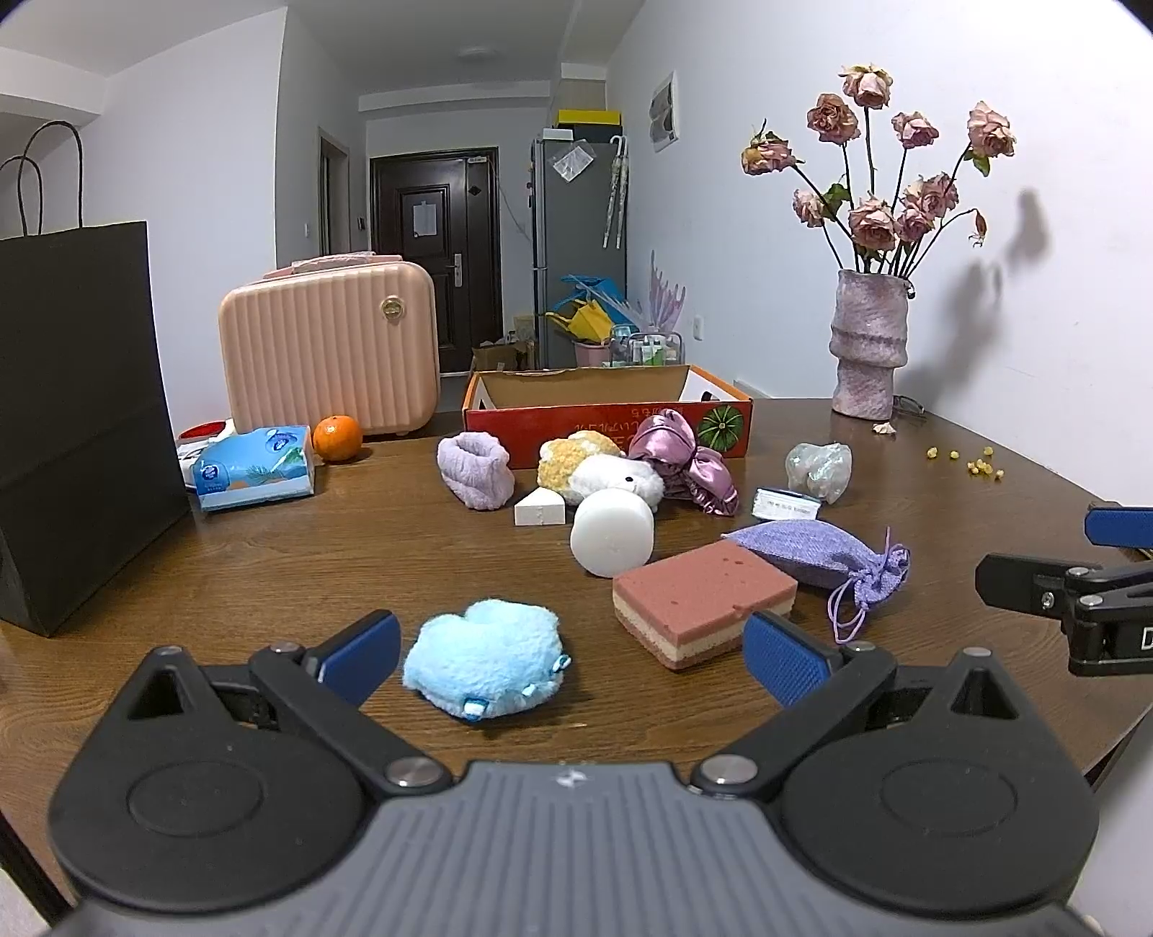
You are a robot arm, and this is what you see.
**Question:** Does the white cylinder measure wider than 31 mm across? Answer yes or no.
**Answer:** Yes

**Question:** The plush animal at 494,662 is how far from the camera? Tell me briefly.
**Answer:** It's roughly 257 mm from the lens.

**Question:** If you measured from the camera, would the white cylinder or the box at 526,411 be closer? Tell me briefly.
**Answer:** The white cylinder, by the look of it.

